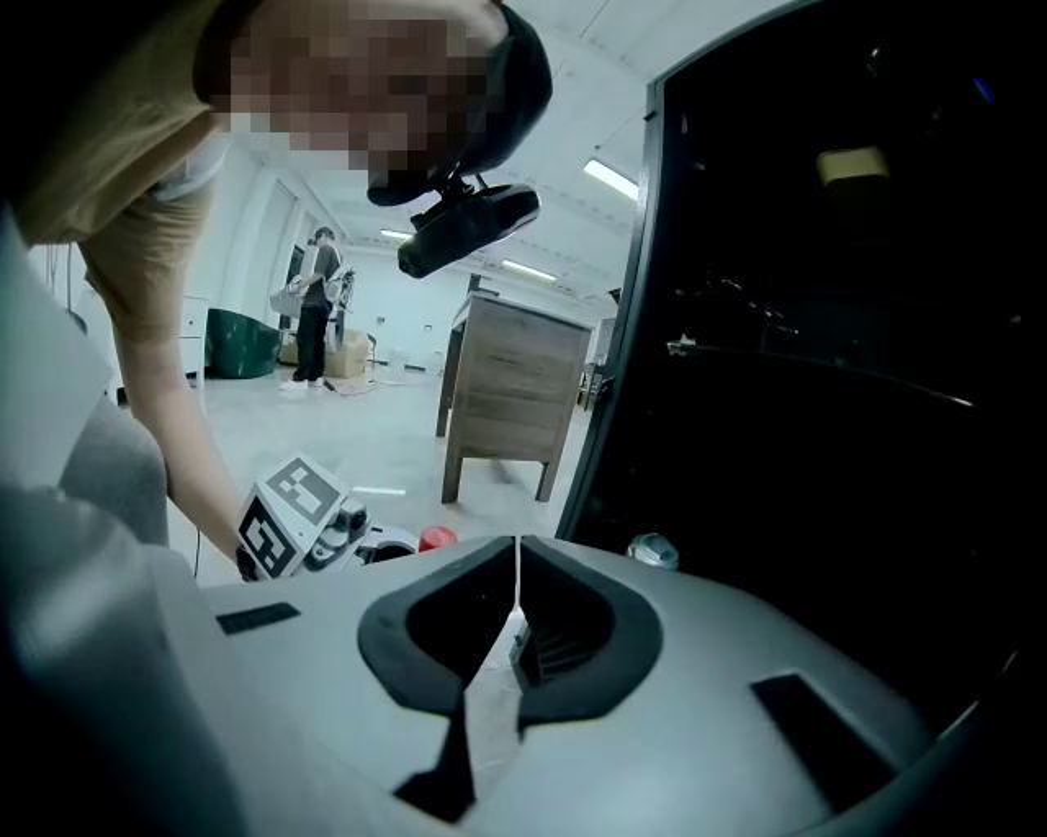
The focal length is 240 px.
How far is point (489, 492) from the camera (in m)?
1.147
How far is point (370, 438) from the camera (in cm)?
145.5
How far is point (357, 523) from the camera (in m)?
0.181
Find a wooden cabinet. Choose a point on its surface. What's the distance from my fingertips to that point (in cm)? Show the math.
Where the fingertips would meet: pixel (504, 529), depth ~ 10.7 cm
Wooden cabinet: pixel (514, 384), depth ~ 92.3 cm
Ahead = object depth - fingertip depth = 92.3 - 10.7 = 81.6 cm
Right of the fingertips ~ -1.4 cm
Down from the fingertips ~ -16.3 cm
Straight-line distance = sqrt(ahead**2 + right**2 + down**2) = sqrt(81.6**2 + (-1.4)**2 + (-16.3)**2) = 83.2 cm
